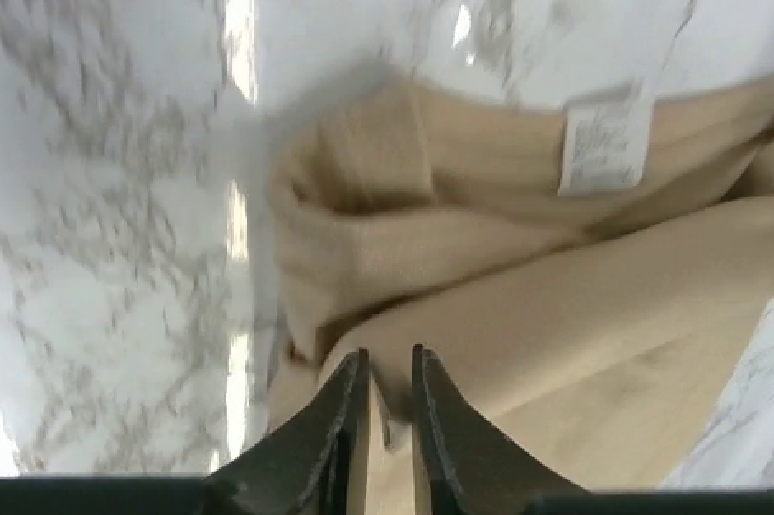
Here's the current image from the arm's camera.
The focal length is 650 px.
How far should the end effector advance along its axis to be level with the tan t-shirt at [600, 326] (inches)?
1.1 in
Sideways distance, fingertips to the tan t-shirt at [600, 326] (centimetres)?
6.1 cm to the right
